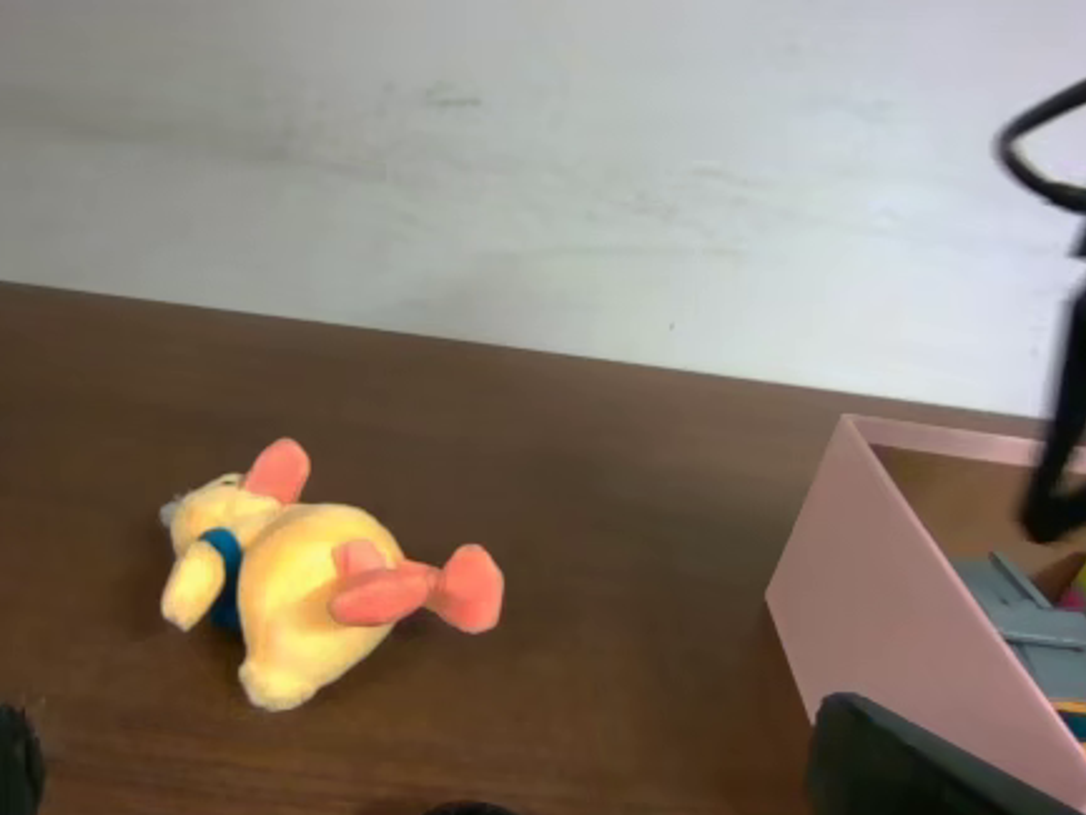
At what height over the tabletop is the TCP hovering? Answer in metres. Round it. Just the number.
0.17
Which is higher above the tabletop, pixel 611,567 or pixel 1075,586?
pixel 1075,586
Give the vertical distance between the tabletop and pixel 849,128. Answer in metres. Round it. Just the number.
0.18
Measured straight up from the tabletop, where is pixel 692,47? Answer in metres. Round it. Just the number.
0.22
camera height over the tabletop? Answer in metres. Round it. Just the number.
0.25
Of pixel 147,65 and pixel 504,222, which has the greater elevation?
pixel 147,65
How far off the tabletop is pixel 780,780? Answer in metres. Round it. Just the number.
0.00
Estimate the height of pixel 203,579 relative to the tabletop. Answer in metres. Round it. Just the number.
0.04
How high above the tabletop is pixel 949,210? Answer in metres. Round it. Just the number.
0.14
